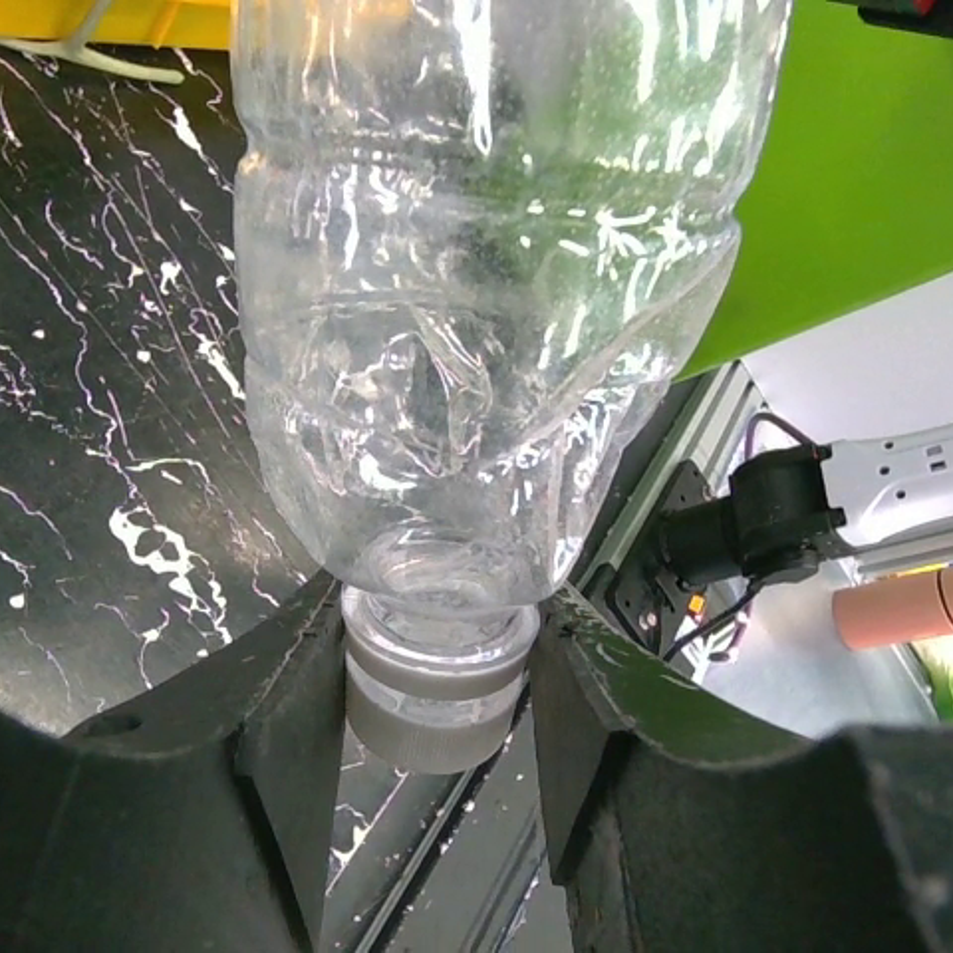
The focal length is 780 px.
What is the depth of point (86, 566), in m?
0.342
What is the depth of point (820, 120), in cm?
45.8
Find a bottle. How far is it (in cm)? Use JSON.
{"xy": [487, 229], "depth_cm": 8.3}
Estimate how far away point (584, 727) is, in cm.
8.3
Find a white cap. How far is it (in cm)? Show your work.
Position in the image: (433, 713)
Edge pixels: (348, 676), (518, 693)
Size in pixels = sqrt((518 - 348)**2 + (693 - 676)**2) = 171 px
Real size ~ 2.7 cm
Distance from the camera = focal length * real size / size in pixels = 780 * 2.7 / 171 = 12.3 cm
